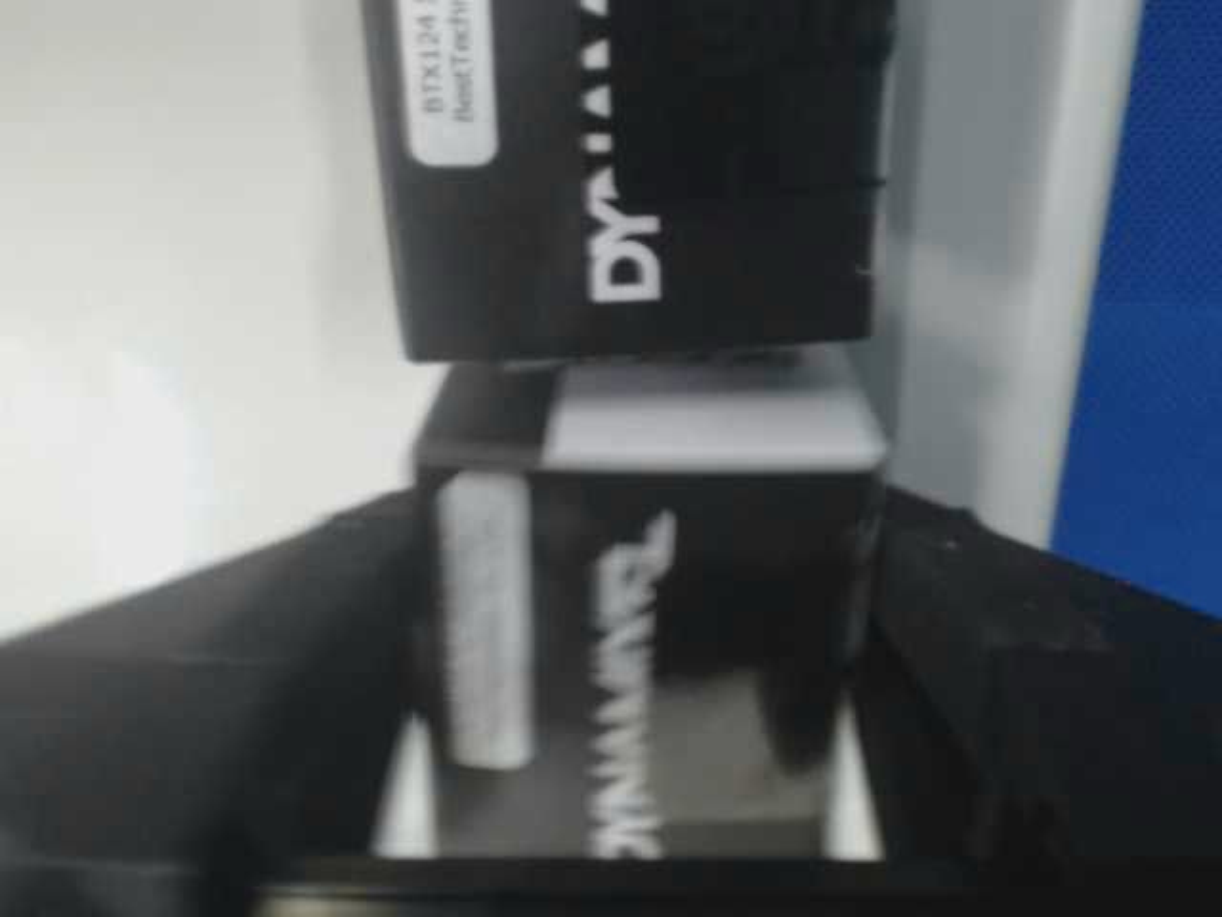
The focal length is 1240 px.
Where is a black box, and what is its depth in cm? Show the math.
Pixel: (621, 176)
Opposite edges: (384, 180), (881, 180)
Apparent size = 881 - 384 = 497 px
True size ≈ 4.7 cm
Distance from the camera = focal length × true size / apparent size = 1240 × 4.7 / 497 = 11.7 cm
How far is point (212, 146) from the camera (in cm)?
16.6
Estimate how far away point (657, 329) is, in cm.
12.1
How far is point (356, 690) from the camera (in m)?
0.120
